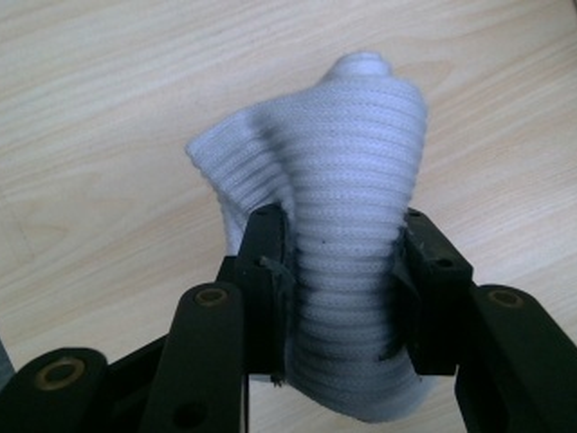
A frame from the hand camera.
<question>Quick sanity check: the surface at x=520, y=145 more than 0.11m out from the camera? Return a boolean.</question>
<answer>True</answer>
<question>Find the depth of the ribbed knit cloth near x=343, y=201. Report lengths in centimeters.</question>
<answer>9.2</answer>
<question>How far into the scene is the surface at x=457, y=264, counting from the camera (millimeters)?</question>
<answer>77</answer>
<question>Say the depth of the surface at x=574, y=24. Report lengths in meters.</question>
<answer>0.223</answer>
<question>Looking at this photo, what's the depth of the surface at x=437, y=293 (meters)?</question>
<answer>0.075</answer>
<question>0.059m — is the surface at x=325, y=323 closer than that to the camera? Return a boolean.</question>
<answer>False</answer>
